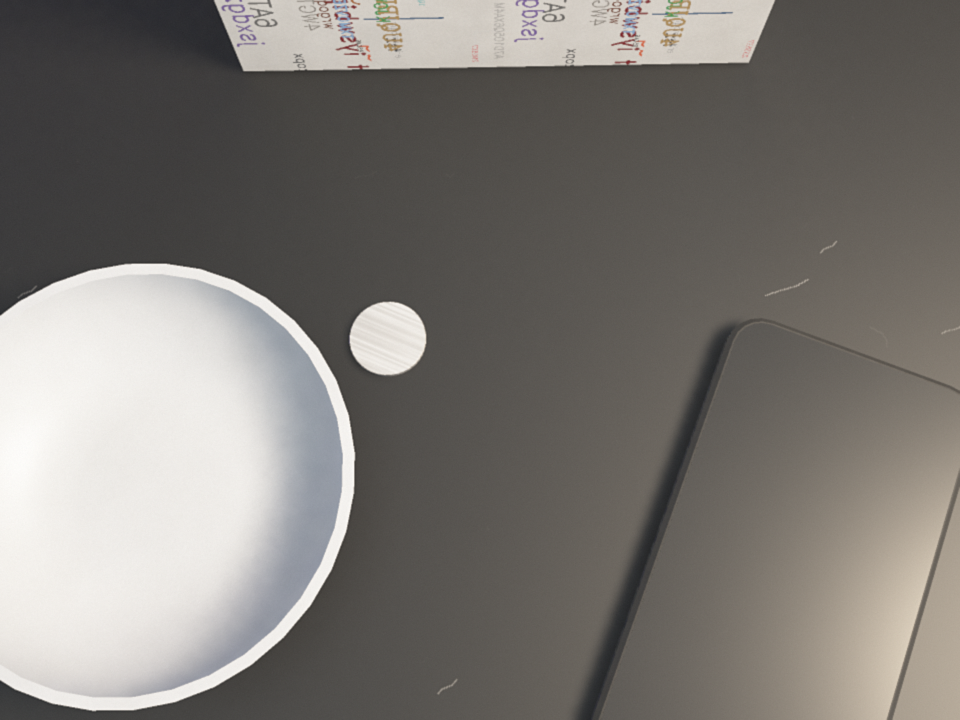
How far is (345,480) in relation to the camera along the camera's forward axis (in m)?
0.292

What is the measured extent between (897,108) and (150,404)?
246mm

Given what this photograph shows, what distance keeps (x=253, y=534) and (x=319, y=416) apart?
0.039 m

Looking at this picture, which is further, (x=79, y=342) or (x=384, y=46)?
(x=384, y=46)

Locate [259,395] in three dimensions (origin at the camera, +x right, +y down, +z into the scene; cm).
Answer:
(-6.3, 1.0, 32.3)

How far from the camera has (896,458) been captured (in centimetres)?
31.5

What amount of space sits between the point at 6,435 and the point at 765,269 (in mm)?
226

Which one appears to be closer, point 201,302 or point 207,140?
point 201,302

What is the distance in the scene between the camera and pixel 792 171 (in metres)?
0.348

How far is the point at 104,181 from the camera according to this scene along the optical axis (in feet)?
1.147

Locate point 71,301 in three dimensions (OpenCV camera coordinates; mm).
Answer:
(-113, -16, 312)

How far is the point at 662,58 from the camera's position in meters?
0.354

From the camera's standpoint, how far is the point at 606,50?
0.349 meters

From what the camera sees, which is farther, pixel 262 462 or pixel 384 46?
pixel 384 46

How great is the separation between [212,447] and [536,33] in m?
0.156

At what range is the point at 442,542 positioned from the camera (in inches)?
12.54

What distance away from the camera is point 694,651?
0.302 meters
